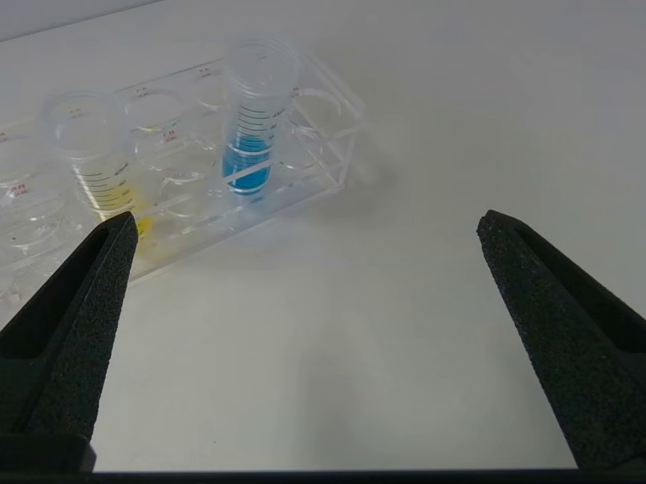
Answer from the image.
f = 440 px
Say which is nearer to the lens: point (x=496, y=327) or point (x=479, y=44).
Between point (x=496, y=327) and point (x=479, y=44), the one closer to the camera is point (x=496, y=327).
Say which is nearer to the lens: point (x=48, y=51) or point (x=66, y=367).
Between point (x=48, y=51) and point (x=66, y=367), the one closer to the camera is point (x=66, y=367).
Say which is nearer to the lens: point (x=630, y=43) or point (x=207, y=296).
Between point (x=630, y=43) and point (x=207, y=296), the one closer to the camera is point (x=207, y=296).
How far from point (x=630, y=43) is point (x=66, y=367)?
Taking depth into account, point (x=66, y=367) and point (x=630, y=43) are 22.6 inches apart.
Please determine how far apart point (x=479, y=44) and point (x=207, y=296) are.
The segment joining point (x=479, y=44) and point (x=207, y=296) has a length of 14.0 inches.
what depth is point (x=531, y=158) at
The distance between the lens and point (x=531, y=158) is 14.1 inches.
